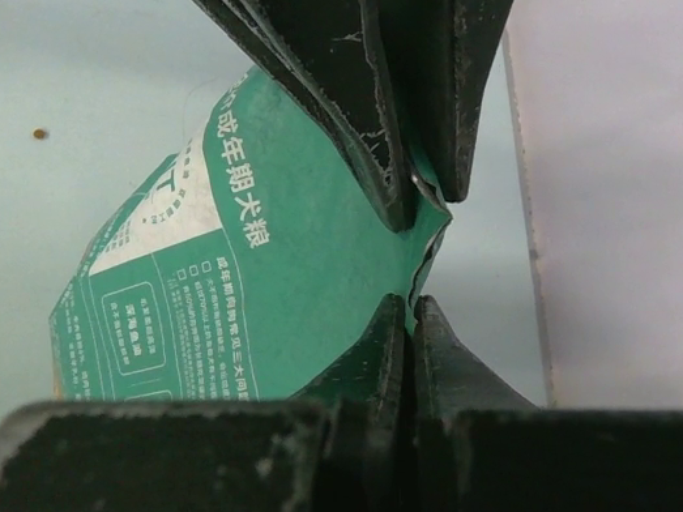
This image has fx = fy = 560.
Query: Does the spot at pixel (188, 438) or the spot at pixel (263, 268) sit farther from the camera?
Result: The spot at pixel (263, 268) is deeper.
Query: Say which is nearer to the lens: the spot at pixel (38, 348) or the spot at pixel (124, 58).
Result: The spot at pixel (38, 348), I think.
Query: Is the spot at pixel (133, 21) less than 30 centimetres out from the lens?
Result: no
